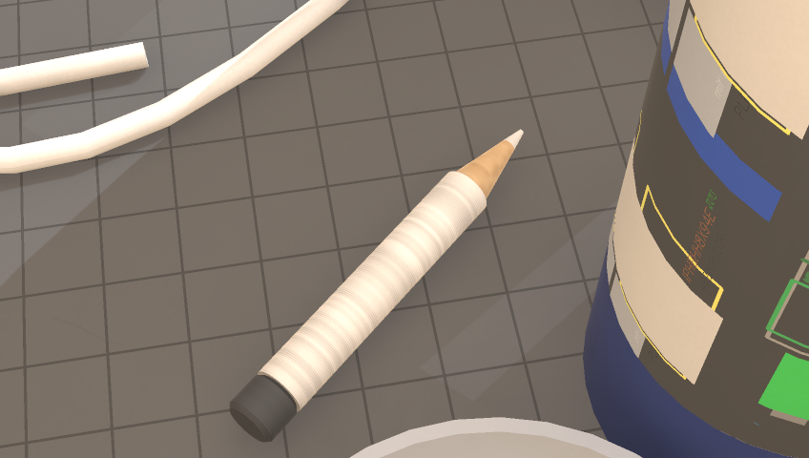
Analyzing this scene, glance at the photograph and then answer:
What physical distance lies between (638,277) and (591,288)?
68mm

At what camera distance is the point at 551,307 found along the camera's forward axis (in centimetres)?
29.0

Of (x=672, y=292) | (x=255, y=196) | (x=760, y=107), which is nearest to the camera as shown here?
(x=760, y=107)

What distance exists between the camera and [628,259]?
0.752 ft

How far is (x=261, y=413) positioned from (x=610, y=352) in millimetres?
72

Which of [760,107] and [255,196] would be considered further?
[255,196]

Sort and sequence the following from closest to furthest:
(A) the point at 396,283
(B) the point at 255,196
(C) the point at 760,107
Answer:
(C) the point at 760,107
(A) the point at 396,283
(B) the point at 255,196

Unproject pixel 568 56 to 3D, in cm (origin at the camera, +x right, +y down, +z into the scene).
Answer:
(4.2, -4.5, 33.0)

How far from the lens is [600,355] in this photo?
10.30 inches

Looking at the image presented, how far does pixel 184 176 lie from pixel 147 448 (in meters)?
0.071

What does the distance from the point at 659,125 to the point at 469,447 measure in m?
0.081

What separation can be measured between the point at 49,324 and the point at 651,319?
0.139 m

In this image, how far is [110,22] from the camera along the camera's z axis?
0.336 metres

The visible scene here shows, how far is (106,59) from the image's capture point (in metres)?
0.322

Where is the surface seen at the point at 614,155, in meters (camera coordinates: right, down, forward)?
(0.052, -0.018, 0.313)

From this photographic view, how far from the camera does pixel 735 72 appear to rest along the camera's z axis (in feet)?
0.553

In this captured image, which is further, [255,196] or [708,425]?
[255,196]

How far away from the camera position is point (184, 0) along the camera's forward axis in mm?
341

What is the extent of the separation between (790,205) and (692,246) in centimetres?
2.8

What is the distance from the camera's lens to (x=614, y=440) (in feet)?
0.883

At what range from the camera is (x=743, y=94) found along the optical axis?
16.9 cm

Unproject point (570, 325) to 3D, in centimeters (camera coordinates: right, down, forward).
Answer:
(3.7, 2.2, 28.8)
